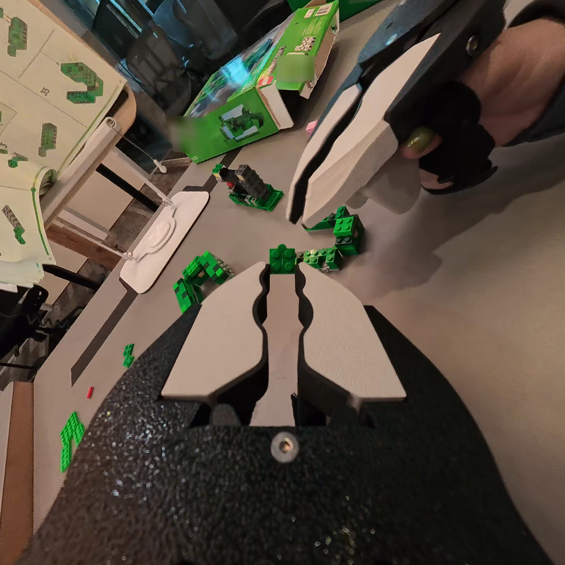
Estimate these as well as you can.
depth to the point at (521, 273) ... 152 millimeters.
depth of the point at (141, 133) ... 3212 millimeters.
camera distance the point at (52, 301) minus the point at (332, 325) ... 3006 millimeters.
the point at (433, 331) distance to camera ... 164 millimeters.
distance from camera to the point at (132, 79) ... 2944 millimeters.
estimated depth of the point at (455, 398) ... 63 millimeters.
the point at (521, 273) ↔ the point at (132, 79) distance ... 4262 millimeters.
